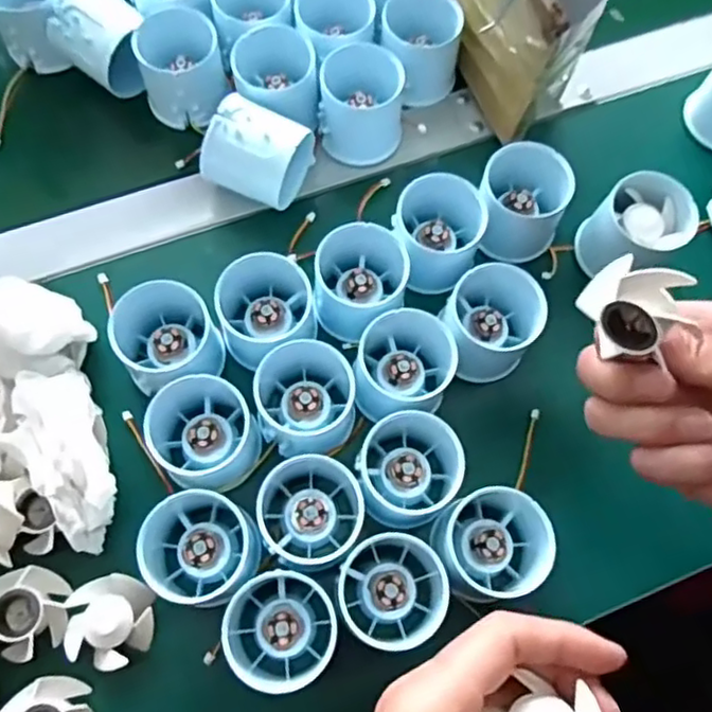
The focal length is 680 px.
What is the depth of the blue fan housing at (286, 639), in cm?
33.1
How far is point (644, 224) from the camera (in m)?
0.388
